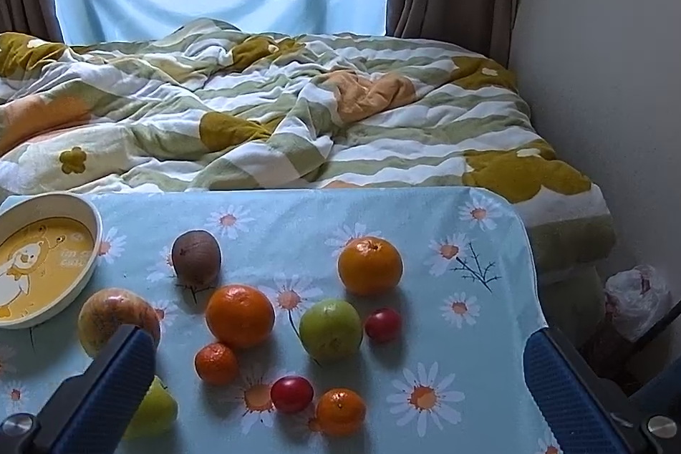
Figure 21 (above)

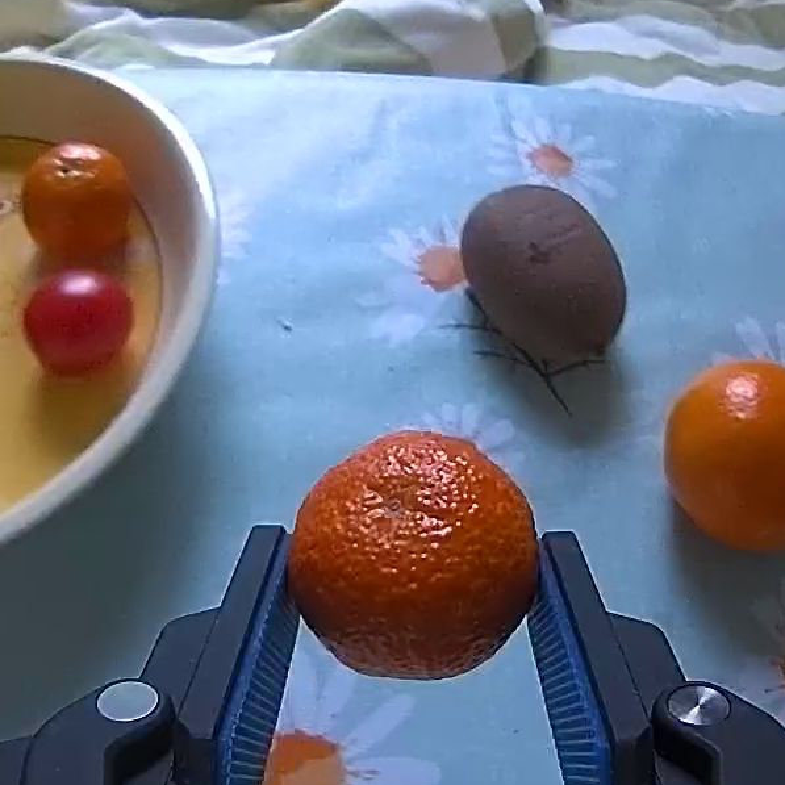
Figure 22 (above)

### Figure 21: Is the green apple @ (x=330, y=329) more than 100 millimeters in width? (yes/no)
no

